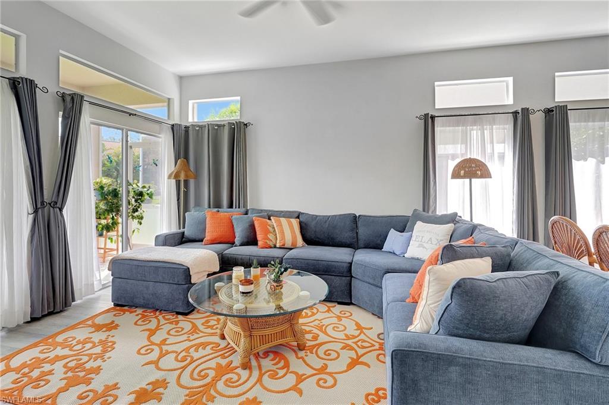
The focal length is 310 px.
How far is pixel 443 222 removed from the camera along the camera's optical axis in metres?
3.15

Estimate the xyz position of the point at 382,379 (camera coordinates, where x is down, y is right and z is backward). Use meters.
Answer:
(1.09, 0.48, -1.92)

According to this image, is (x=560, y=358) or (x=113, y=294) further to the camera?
(x=113, y=294)

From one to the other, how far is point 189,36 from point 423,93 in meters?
3.00

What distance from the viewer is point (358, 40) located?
374 cm

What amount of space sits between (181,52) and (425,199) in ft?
12.1

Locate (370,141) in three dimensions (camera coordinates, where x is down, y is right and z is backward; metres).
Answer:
(-0.84, 0.91, -4.31)

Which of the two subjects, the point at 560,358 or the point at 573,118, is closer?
the point at 560,358

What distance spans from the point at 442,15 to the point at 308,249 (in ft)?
9.17

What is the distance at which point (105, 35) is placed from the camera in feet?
11.9

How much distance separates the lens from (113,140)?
3.87 meters

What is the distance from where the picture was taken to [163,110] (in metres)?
4.77

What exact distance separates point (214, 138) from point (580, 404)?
4.63 meters

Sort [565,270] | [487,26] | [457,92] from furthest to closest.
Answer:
[457,92]
[487,26]
[565,270]

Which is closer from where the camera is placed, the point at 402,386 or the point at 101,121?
the point at 402,386

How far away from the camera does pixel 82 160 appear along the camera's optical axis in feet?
10.9

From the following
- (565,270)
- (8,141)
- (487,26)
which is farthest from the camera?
(487,26)

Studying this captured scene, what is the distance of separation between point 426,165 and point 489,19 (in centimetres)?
166

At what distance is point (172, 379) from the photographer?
1907 millimetres

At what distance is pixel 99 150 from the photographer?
3.69m

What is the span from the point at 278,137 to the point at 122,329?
3085 millimetres

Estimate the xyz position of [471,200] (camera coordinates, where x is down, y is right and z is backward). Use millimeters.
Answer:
(-30, 2084, -3893)

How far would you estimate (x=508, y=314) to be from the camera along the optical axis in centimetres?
114
